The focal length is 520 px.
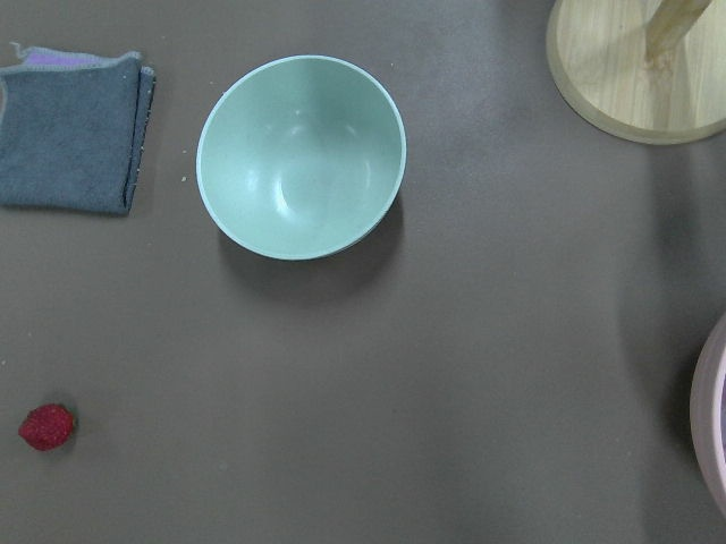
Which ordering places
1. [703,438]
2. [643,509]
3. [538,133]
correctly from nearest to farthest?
[703,438] → [643,509] → [538,133]

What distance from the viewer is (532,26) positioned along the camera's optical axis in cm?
38.0

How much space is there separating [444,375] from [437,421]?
3.0cm

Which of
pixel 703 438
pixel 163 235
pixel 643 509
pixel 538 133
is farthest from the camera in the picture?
pixel 163 235

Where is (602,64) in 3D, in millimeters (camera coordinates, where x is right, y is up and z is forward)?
(162, 141, 357)

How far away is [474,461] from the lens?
338 mm

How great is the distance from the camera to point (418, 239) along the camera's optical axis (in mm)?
367

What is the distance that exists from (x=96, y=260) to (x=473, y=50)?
323mm

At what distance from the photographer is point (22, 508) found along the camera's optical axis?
37.6 cm

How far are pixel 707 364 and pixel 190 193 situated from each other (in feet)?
1.14

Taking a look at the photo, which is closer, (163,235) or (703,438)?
(703,438)

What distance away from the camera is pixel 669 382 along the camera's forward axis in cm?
32.9

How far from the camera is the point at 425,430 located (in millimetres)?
346

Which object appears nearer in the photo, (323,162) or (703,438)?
(703,438)

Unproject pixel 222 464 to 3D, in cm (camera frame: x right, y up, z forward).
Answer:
(-9.7, -13.4, 36.1)

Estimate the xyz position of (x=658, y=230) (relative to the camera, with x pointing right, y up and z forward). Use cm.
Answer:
(19.4, 2.6, 34.5)

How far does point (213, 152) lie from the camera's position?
34.6 centimetres

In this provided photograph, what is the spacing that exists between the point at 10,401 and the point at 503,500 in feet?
1.18

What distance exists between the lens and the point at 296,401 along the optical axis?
0.36m

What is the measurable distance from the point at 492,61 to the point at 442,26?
0.05 metres

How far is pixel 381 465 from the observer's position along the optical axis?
34.6 cm

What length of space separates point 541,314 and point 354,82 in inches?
7.69
